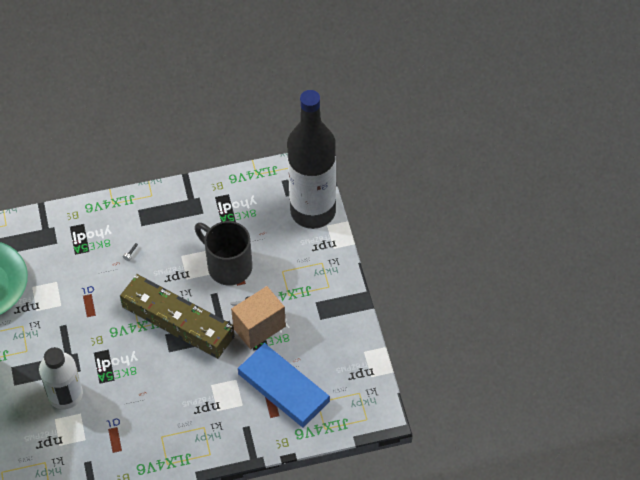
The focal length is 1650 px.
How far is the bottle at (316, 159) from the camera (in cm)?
259.8
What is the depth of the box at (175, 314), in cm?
266.5
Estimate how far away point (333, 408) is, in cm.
252.6
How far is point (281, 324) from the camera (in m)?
2.589
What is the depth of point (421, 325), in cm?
360.5
